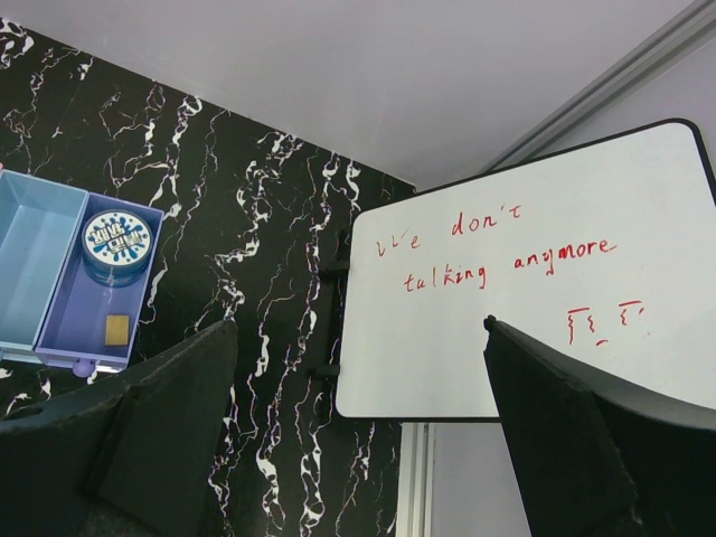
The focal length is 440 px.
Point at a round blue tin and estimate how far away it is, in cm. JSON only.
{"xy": [118, 239], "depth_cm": 44.1}
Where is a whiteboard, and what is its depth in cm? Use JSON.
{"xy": [585, 245], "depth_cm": 44.2}
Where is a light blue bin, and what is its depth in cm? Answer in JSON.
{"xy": [40, 212], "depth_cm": 47.9}
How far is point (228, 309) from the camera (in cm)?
54.4
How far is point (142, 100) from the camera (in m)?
0.59
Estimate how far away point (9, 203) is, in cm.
45.5
